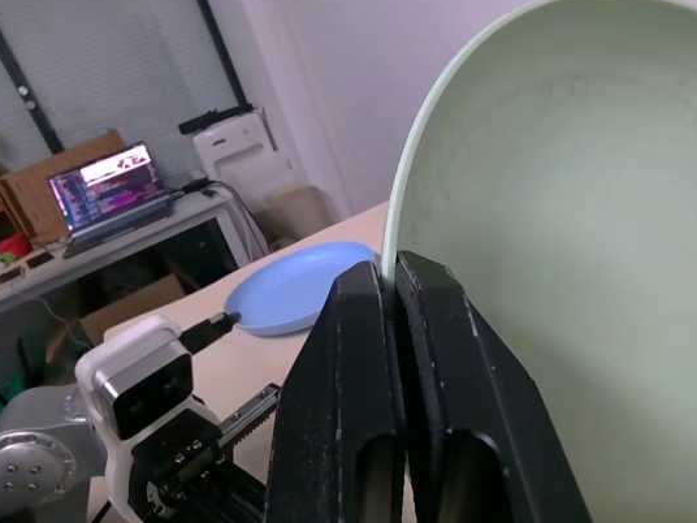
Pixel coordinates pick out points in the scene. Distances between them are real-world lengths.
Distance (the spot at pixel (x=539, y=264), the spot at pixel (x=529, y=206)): 1.5 cm
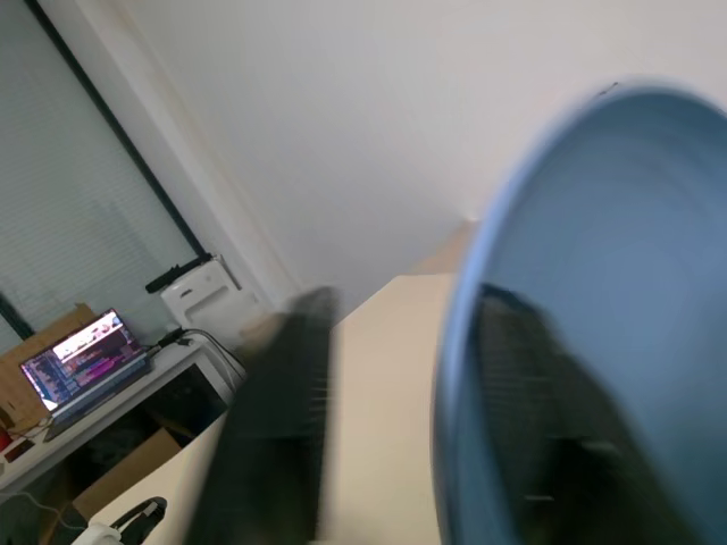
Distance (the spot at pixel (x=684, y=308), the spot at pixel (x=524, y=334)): 11.0 cm
